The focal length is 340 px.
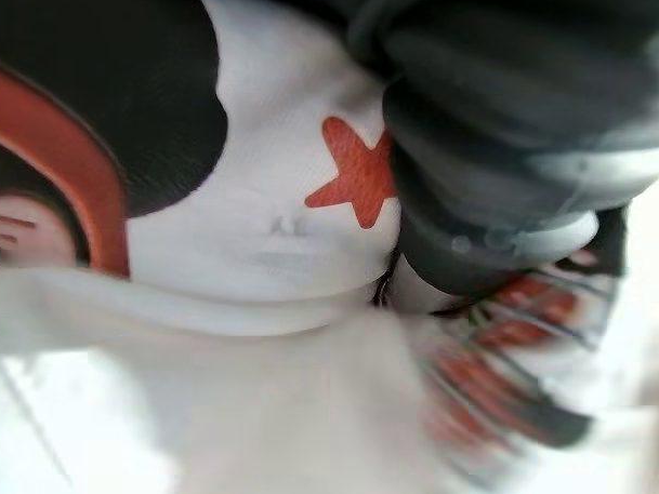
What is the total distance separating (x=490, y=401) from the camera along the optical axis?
0.323 ft

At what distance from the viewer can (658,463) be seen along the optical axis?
0.094 m

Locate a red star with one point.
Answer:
(355,184)

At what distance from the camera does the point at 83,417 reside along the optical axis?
8.5 centimetres

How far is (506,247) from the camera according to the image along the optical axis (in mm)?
82

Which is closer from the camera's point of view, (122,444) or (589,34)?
(589,34)

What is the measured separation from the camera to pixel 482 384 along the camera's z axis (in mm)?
98

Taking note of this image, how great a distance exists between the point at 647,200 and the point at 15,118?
0.164 meters

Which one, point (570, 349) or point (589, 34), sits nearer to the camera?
point (589, 34)

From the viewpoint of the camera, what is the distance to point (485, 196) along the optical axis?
0.234ft

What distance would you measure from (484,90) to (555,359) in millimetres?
70

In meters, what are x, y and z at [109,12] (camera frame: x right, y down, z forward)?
(-0.056, -0.059, 0.092)

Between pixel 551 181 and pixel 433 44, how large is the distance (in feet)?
0.111

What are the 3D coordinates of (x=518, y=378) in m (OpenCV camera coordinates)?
(0.049, 0.034, 0.085)

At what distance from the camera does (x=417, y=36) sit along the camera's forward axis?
0.066 meters

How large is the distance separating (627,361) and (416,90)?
0.090 metres

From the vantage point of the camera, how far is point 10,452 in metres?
0.077
